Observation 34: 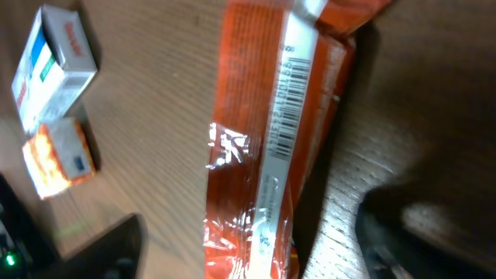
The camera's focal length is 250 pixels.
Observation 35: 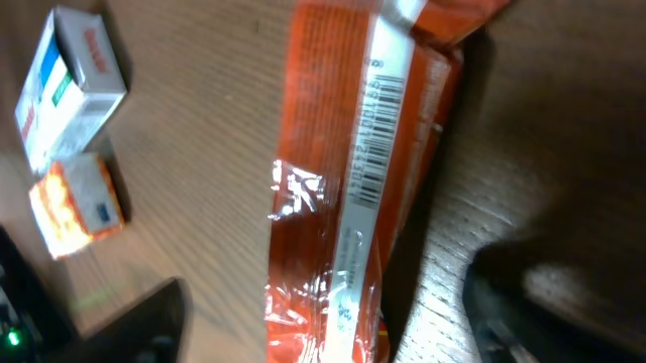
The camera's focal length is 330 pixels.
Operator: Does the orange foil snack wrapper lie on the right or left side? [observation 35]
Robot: Left.
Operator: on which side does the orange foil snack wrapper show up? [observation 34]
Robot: Left.
